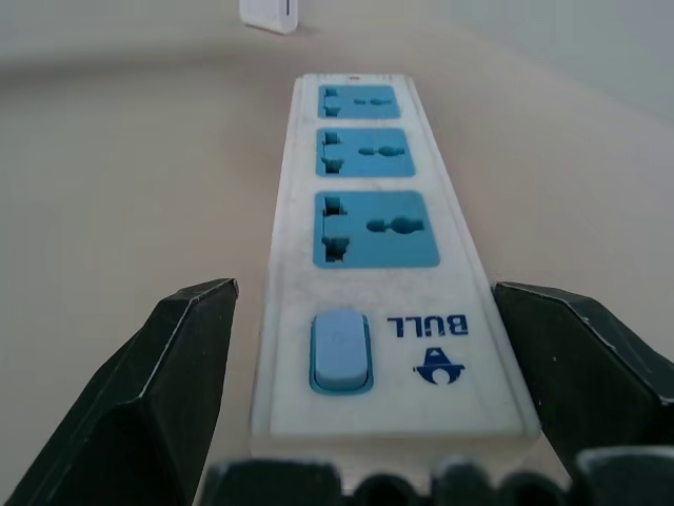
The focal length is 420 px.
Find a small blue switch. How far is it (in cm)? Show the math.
Pixel: (341, 351)
Edge pixels: (341, 309), (341, 394)
Size in the image = 394 − 309 = 85 px
Physical size ≈ 1.8 cm
Depth = focal length × physical size ÷ size in the image = 420 × 1.8 ÷ 85 = 8.9 cm
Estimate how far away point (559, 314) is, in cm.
7.4
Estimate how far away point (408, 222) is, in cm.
11.8
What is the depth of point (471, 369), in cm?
8.1
